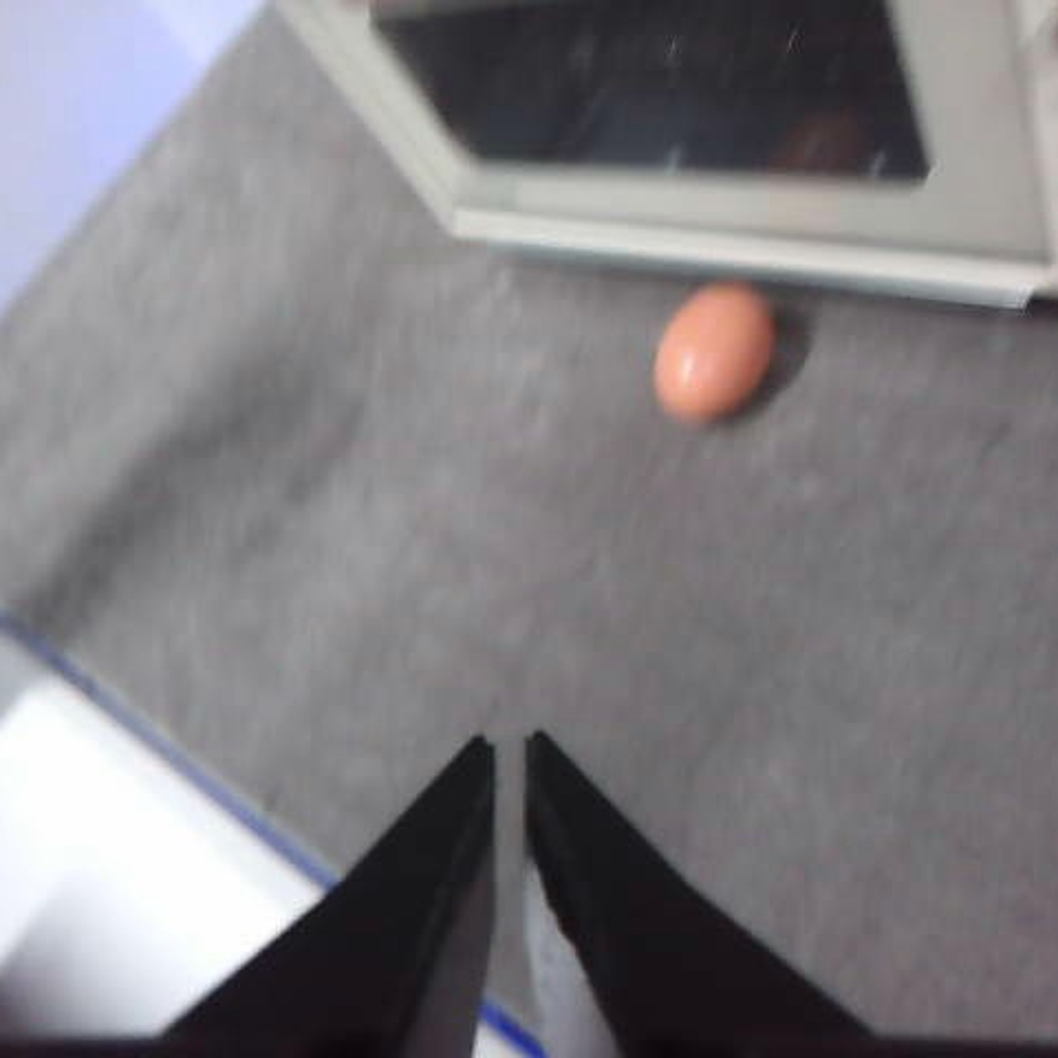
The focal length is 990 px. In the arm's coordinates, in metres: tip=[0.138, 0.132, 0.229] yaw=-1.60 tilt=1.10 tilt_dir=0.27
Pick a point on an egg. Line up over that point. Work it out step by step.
Egg: at (719, 340)
Where the gripper would land: (884, 1046)
Gap right in the image ≈ -0.002 m
Gap up in the image ≈ 0.240 m
Image right, in the arm's axes = (cos(yaw), sin(yaw)) = (cos(-1.60), sin(-1.60)) = (-0.029, -1.000)
Image up, in the arm's axes = (-sin(yaw), cos(yaw)) = (1.000, -0.029)
Move = gap right × image right + gap up × image up = -0.002 × (-0.029, -1.000) + 0.240 × (1.000, -0.029) = (0.240, -0.005) m
Target = tip + move = (0.138, 0.132) + (0.240, -0.005) = (0.378, 0.127) m
Length of the move = √(0.240² + (-0.005)²) = 0.240 m
Lined up to begin with (within 0.02 m)? 0.240 ≥ 0.02, so no
